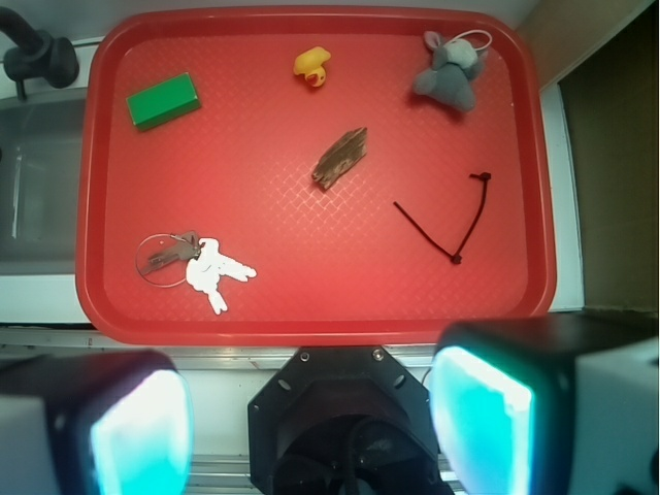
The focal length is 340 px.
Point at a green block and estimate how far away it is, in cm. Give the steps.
Pixel: (163, 100)
Endpoints: (131, 116), (195, 89)
Apparent span = sqrt((195 - 131)^2 + (116 - 89)^2) = 69 px
True span: about 6.1 cm
Depth = focal length * true span / apparent span = 340 * 6.1 / 69 = 30.1 cm
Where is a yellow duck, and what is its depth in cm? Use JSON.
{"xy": [311, 66], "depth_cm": 29.0}
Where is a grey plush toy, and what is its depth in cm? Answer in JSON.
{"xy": [449, 70], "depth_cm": 27.1}
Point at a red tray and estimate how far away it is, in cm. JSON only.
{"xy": [309, 324], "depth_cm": 28.6}
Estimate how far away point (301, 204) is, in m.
0.297
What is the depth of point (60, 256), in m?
0.288
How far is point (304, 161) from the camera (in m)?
0.300
